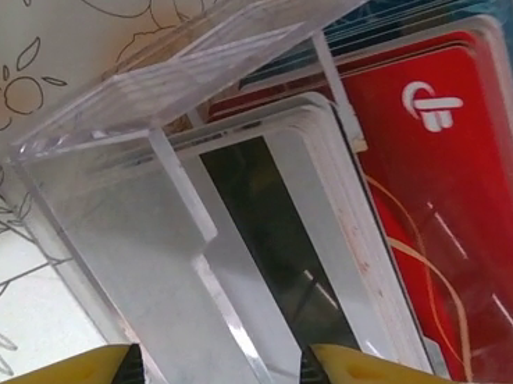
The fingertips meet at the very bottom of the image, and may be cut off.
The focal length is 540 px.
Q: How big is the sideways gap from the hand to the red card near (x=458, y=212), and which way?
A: Right 46 mm
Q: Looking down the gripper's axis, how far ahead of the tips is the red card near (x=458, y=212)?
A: Roughly 21 mm
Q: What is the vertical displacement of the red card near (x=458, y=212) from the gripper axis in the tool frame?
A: Up 19 mm
